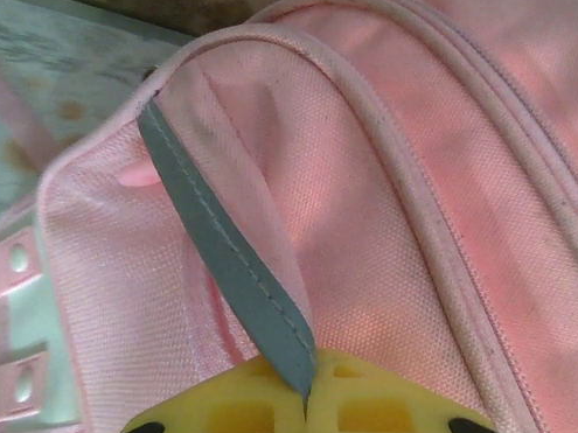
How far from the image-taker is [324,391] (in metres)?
0.072

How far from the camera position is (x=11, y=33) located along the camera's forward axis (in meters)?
0.417

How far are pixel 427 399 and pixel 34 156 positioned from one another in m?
0.415

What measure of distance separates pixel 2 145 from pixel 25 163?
0.023m

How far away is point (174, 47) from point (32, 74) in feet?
0.490

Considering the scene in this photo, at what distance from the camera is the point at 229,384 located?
0.076 metres

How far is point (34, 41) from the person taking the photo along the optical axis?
0.426 metres

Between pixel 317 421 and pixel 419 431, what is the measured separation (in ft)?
0.046

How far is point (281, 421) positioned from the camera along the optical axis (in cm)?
6.5

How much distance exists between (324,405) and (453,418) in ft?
0.061

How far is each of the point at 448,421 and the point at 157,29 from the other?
52.6cm

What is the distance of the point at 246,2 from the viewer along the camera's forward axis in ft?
1.629

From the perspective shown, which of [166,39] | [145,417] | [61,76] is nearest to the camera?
[145,417]

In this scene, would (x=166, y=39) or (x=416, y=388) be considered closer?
(x=416, y=388)

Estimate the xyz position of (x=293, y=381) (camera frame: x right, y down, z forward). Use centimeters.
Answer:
(0.1, 2.6, 7.4)

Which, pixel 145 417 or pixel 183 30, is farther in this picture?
pixel 183 30

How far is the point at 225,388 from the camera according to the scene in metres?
0.075

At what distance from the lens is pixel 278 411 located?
6.8 centimetres

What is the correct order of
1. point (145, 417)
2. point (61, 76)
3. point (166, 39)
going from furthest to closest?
point (166, 39), point (61, 76), point (145, 417)

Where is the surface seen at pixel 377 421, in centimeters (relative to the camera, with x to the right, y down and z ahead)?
(1.4, 3.2, 7.2)

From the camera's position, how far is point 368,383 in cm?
7.5

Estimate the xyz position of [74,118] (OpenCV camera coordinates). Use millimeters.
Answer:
(-200, -92, 423)
